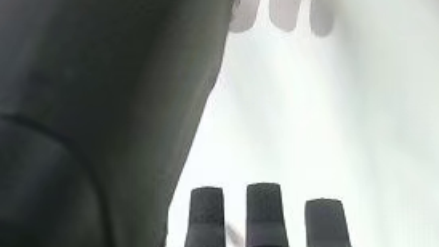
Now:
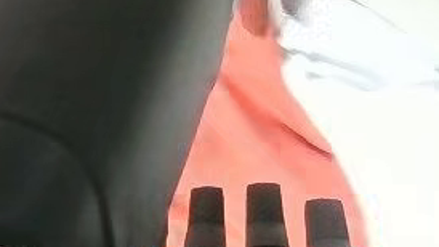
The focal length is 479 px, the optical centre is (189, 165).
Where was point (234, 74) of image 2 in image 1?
hidden
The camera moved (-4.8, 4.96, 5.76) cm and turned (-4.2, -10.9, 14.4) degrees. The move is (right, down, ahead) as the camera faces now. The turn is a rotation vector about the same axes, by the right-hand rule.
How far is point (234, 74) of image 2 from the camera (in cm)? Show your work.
Match in image 1: hidden, so can't triangulate
Depth ≈ 30.6 cm
